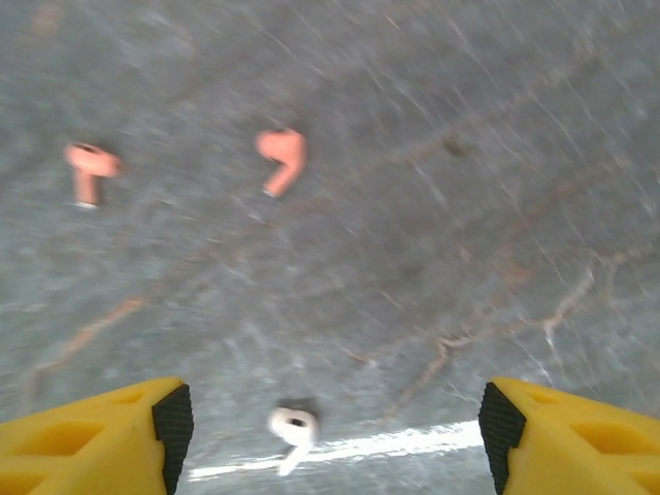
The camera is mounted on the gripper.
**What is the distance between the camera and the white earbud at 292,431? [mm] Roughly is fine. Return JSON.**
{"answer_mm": 185}

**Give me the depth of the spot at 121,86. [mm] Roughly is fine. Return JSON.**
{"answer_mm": 217}

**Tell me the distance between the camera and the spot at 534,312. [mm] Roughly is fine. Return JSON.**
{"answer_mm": 181}

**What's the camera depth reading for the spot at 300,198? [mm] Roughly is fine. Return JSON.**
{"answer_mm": 199}

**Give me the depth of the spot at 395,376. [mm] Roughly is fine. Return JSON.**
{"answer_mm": 189}

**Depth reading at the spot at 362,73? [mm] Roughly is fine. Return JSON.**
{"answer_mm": 198}

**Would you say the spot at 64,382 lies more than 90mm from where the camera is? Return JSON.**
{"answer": true}

